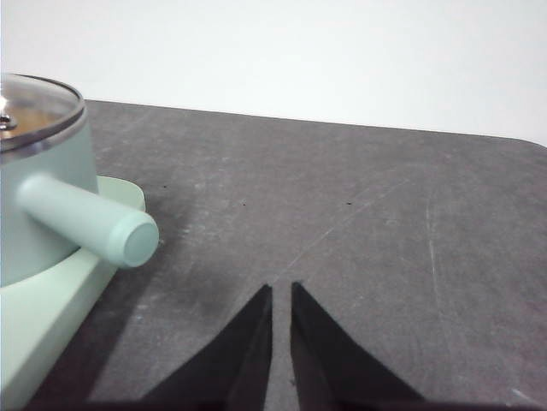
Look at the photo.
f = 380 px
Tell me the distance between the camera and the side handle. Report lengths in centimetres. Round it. It's 20cm away.
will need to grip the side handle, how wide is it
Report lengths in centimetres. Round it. roughly 3cm
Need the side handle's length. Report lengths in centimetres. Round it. It measures roughly 9cm.
